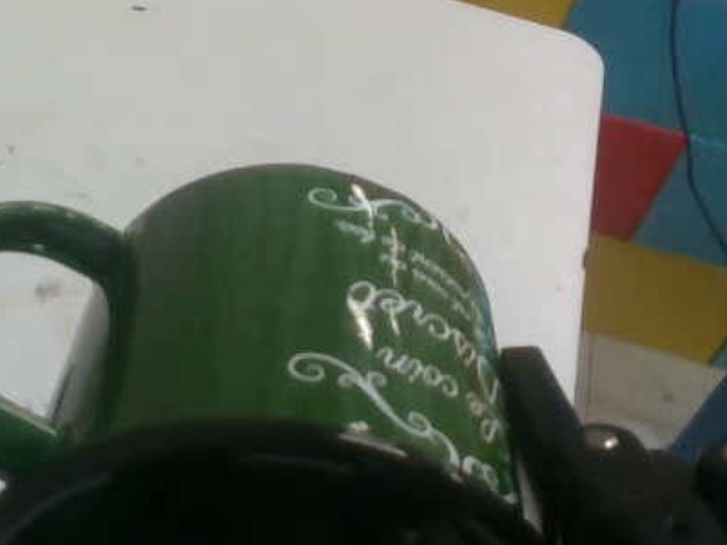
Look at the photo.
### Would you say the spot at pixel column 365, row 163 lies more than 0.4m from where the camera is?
yes

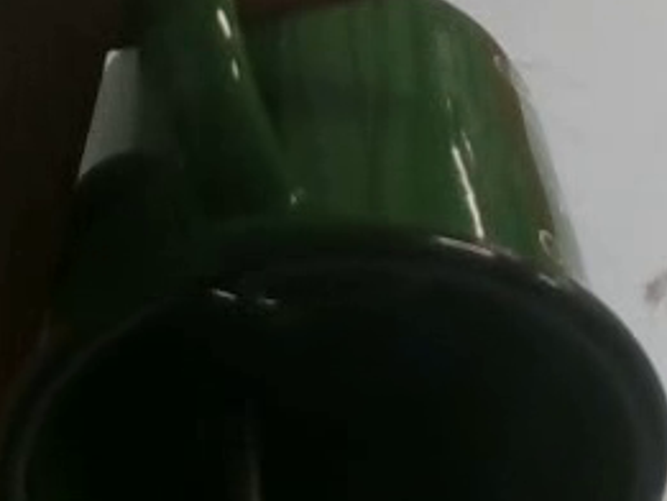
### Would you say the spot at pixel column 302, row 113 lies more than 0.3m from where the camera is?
no

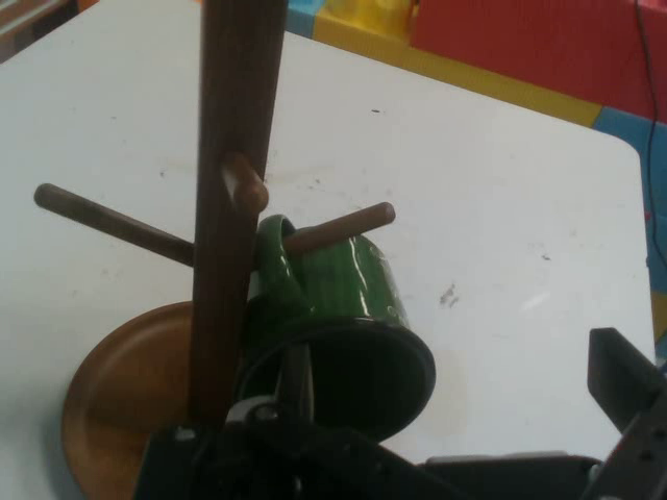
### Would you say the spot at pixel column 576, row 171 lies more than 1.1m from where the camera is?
no

